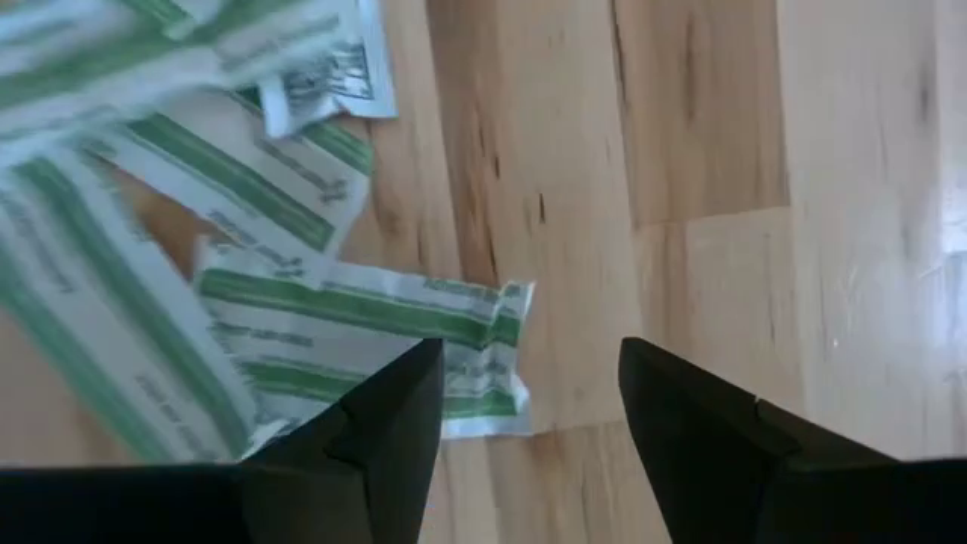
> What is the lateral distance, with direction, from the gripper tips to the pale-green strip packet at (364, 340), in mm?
41 millimeters left
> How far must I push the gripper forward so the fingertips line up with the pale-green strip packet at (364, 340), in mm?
About 8 millimeters
